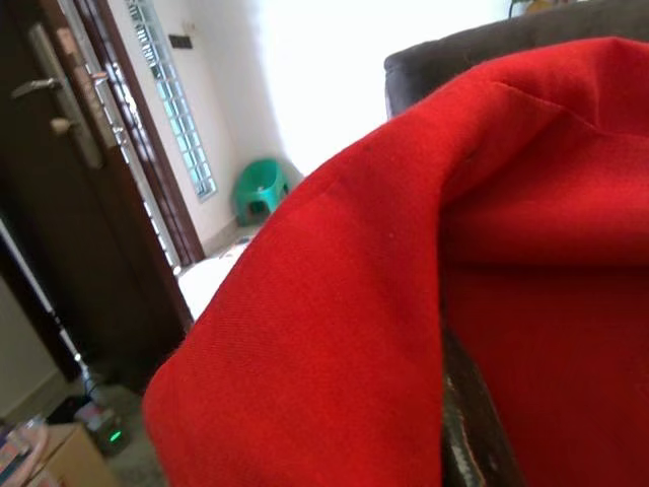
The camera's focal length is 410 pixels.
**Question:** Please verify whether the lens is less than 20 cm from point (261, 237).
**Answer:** yes

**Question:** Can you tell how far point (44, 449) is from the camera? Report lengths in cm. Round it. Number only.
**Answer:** 79

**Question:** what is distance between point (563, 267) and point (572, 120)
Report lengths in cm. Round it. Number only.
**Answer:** 3

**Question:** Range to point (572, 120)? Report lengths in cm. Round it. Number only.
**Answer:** 8

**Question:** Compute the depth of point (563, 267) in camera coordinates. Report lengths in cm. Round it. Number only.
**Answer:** 9

